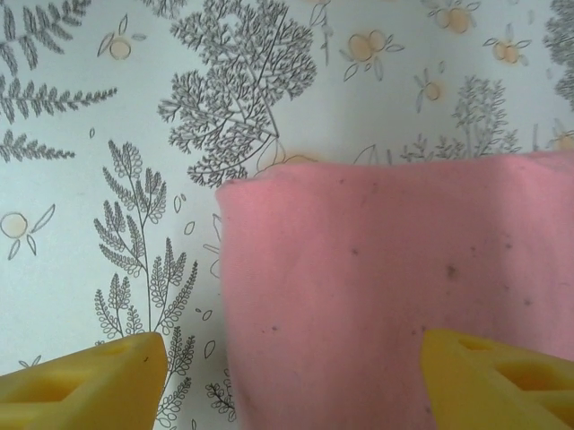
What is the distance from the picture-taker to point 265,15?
14.8 cm

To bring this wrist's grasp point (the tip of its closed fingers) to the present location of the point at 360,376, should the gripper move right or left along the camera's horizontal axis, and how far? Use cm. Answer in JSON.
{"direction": "right", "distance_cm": 2.6}

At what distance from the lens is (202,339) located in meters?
0.135

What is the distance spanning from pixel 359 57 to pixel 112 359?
0.496ft

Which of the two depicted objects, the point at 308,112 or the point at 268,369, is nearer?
the point at 268,369

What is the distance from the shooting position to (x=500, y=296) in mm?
157

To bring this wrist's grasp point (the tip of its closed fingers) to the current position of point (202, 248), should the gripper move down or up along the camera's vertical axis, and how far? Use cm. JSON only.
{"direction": "up", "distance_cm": 2.2}

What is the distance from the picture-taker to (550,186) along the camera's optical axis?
166mm

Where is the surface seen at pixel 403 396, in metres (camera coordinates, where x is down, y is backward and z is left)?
(0.073, -0.139, -0.046)

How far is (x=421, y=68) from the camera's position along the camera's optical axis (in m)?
0.170

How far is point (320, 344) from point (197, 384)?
50mm

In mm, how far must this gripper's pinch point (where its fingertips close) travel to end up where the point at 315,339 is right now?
39

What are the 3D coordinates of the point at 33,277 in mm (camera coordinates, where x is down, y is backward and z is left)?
(22, -119, 88)

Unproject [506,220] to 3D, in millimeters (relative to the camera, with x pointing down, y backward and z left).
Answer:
(3, -160, -100)

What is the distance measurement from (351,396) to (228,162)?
0.103m

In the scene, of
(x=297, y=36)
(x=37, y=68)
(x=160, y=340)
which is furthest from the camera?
(x=297, y=36)

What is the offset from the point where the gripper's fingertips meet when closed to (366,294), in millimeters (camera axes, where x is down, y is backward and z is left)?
(-5, -43, -29)

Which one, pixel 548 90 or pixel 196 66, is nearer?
pixel 196 66

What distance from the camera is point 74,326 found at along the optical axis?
0.401 ft

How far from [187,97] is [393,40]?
0.331ft

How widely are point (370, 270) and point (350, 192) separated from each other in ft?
0.104

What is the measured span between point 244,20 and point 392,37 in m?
0.071

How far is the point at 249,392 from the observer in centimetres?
12.8

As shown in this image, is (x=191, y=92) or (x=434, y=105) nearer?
(x=191, y=92)

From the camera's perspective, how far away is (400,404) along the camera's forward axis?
0.139 meters

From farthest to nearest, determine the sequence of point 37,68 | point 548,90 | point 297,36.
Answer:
1. point 548,90
2. point 297,36
3. point 37,68

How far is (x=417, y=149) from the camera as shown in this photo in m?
0.167
